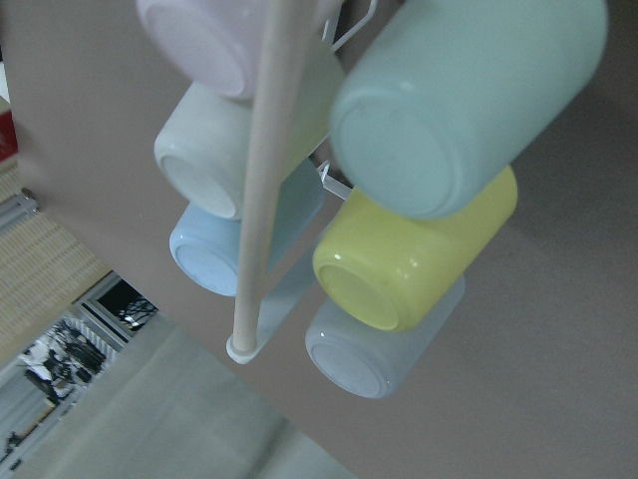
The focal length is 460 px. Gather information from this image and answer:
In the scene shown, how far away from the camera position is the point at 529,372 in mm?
418

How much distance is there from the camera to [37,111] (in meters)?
0.61

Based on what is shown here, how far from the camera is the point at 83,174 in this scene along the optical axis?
651 millimetres

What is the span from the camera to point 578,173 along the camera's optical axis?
281mm

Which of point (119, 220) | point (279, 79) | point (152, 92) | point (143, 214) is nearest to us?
point (279, 79)

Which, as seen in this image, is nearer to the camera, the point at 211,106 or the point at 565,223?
the point at 211,106

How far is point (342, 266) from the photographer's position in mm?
203

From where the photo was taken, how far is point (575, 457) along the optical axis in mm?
462

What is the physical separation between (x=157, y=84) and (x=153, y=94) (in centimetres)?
1.6

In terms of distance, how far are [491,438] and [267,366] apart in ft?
1.16

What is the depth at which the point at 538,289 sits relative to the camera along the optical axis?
353mm

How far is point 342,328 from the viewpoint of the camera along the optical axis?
24.7cm

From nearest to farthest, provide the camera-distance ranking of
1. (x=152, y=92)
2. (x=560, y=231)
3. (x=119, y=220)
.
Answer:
(x=560, y=231)
(x=152, y=92)
(x=119, y=220)

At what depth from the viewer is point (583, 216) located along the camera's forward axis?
296 millimetres

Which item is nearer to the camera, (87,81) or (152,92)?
(152,92)

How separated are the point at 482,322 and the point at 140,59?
0.40 meters

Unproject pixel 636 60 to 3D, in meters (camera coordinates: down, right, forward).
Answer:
(-0.091, 0.158, 0.229)

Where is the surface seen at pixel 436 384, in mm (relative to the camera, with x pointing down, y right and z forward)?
(157, 129, 513)

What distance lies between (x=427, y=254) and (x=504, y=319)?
0.23 metres

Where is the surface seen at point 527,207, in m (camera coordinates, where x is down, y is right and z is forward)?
(-0.024, 0.141, 0.313)

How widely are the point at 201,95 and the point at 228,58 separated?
43mm

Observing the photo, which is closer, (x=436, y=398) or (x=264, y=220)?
(x=264, y=220)

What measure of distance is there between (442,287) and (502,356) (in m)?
0.26
